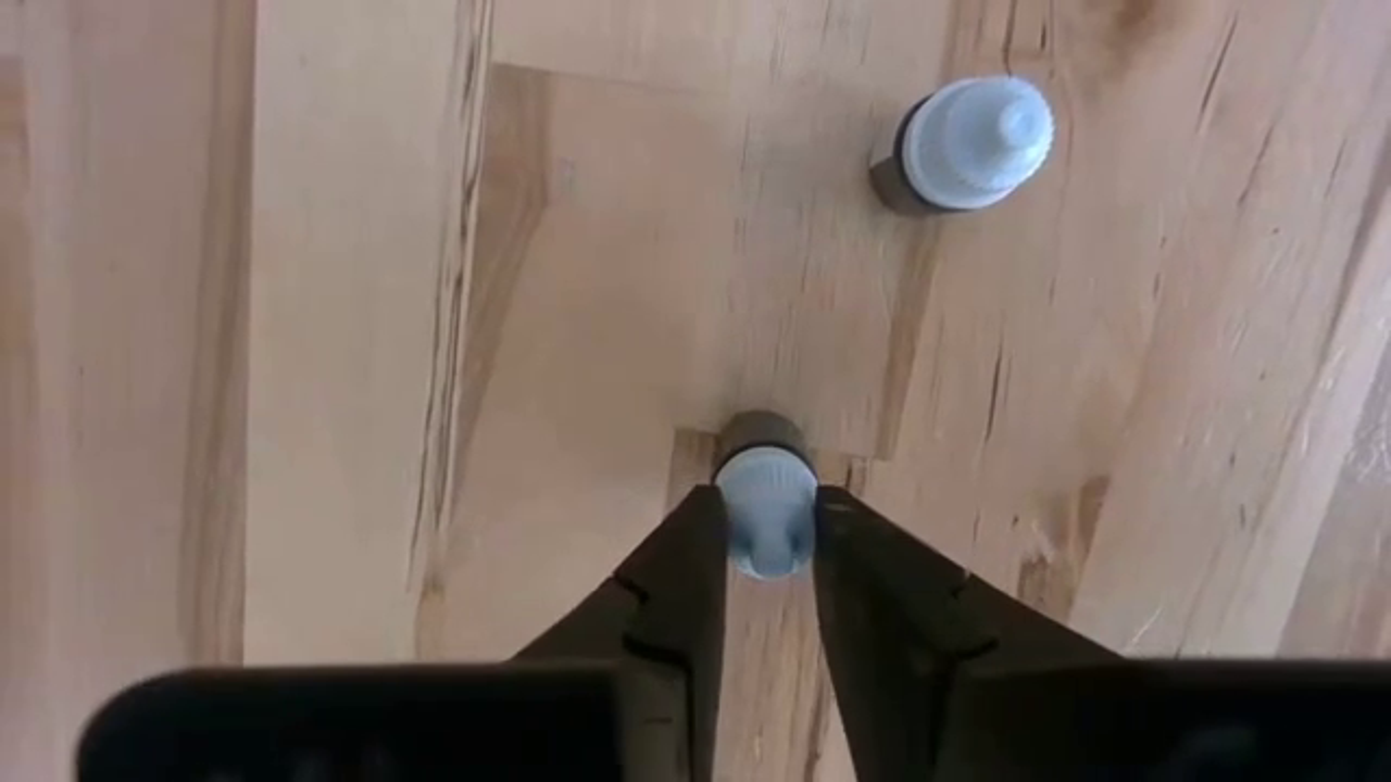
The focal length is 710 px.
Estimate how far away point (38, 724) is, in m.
0.16
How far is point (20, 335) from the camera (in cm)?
14.4
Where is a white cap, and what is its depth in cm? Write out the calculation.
Position in the image: (979, 137)
Opposite edges: (905, 142), (1050, 142)
Size in the image = 1050 − 905 = 145 px
Actual size ≈ 2.0 cm
Distance from the camera = focal length × actual size ÷ size in the image = 710 × 2.0 ÷ 145 = 9.8 cm
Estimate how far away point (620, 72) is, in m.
0.13
